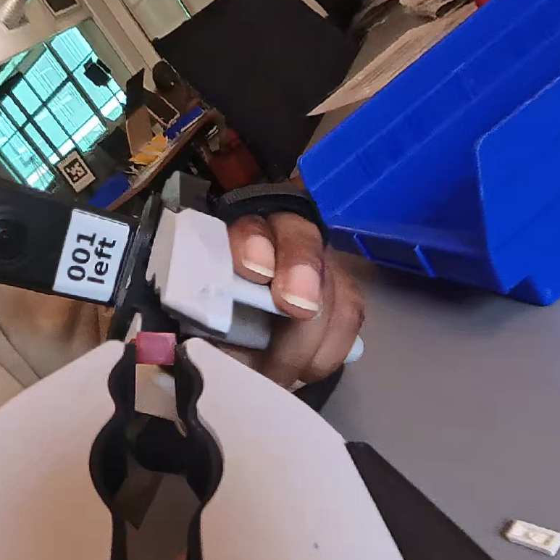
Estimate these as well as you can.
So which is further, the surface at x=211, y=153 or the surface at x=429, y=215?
the surface at x=211, y=153
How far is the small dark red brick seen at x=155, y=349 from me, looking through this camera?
0.136 metres
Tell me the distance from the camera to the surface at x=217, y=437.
0.093 metres
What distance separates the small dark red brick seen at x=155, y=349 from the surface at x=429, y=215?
0.399 metres
